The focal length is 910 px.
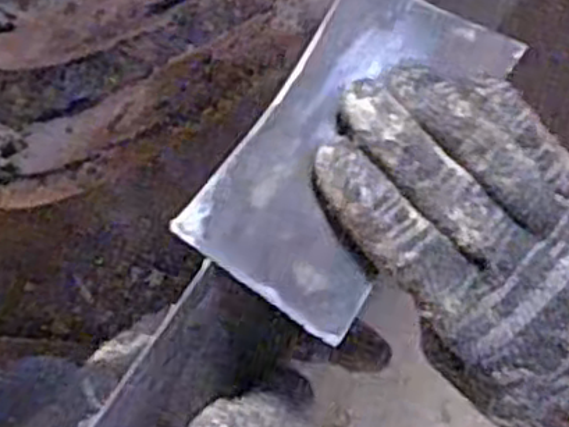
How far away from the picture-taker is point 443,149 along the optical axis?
0.315 m

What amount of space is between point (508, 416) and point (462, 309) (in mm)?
48

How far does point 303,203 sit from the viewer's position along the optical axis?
0.319 metres

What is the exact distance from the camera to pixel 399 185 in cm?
31.1

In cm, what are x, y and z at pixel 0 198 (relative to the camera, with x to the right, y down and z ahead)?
(-14.0, -0.8, 46.8)

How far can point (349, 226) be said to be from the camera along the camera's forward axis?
31.3 cm

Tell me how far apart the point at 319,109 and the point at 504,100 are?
0.068m

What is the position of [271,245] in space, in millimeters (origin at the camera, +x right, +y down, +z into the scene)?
(-4, 11, 317)

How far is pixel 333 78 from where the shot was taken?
1.050 feet

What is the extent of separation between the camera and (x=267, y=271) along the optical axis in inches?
12.51

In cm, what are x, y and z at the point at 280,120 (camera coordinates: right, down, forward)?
(-0.1, -3.2, 31.6)

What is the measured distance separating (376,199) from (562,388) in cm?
9.5

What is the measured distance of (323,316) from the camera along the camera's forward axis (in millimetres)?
323

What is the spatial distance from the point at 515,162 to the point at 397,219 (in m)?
0.047

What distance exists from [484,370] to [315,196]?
0.275ft

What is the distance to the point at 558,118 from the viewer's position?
3.269 ft

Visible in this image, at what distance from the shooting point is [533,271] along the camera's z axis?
0.307 metres

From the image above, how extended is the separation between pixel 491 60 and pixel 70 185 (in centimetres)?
26.1
